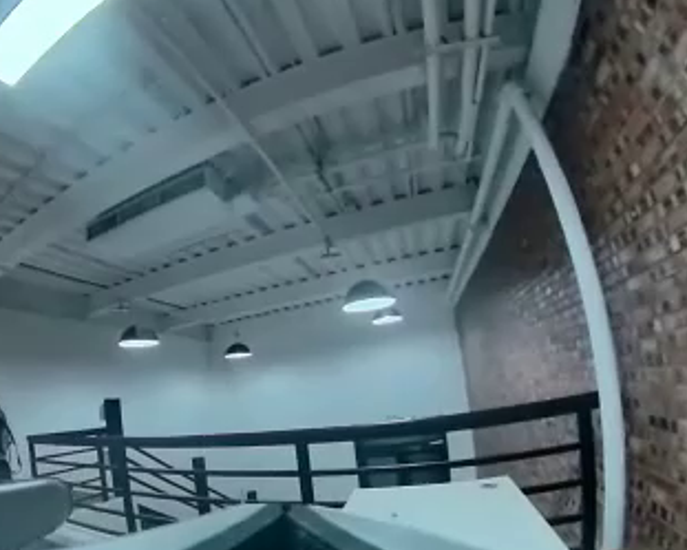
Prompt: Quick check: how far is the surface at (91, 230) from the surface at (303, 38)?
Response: 2.36m

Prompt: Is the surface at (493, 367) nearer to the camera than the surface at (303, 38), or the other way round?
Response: The surface at (303, 38)

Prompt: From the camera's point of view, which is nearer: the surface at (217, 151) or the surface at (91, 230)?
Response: The surface at (217, 151)

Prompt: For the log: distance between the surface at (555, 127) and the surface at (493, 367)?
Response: 3.07m

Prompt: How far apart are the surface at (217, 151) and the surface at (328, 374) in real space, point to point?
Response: 4.79m

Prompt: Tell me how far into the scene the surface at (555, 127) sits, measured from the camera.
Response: 1.60m

